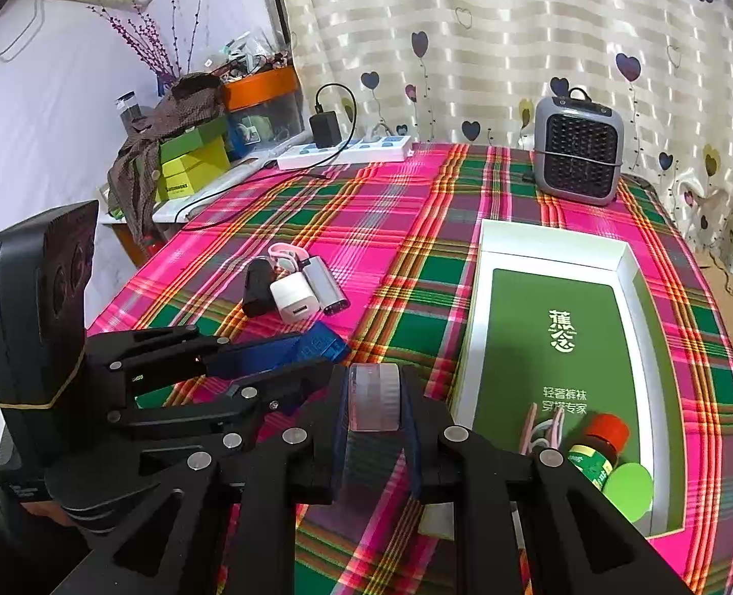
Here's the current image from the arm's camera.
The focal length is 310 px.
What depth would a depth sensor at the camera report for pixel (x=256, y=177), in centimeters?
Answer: Somewhere near 57.1 cm.
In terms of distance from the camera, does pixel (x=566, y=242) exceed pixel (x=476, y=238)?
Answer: no
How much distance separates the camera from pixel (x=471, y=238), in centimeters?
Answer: Estimated at 30.2 cm.
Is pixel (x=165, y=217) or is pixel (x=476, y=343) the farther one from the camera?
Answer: That's pixel (x=165, y=217).
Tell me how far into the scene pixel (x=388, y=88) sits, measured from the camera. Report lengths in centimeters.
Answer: It's about 63.4 cm away.
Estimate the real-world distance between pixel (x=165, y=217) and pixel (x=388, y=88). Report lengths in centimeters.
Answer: 60.0 cm or so.
